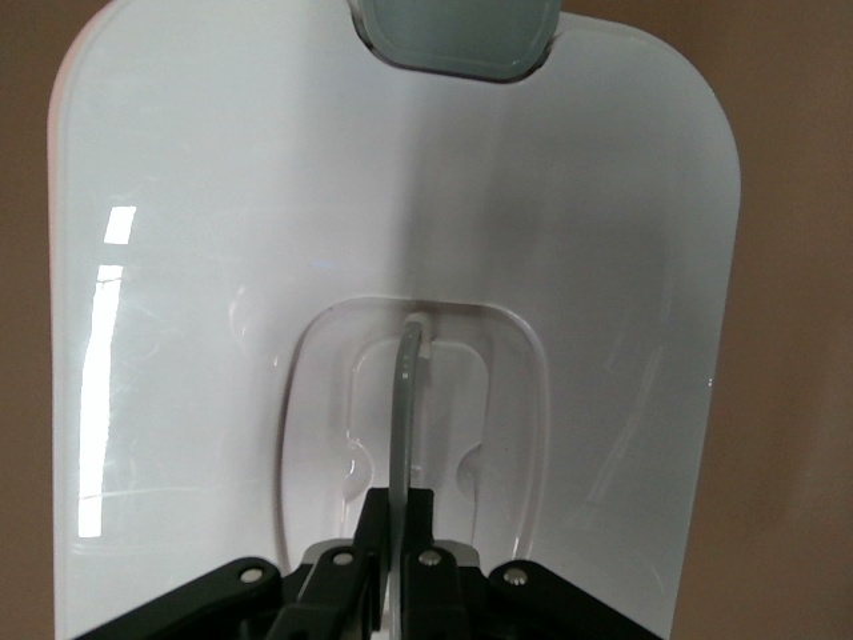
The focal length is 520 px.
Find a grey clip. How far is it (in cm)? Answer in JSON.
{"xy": [453, 34], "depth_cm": 17.9}
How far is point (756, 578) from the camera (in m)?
0.397
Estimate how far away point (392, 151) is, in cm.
18.7
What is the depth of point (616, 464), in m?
0.219
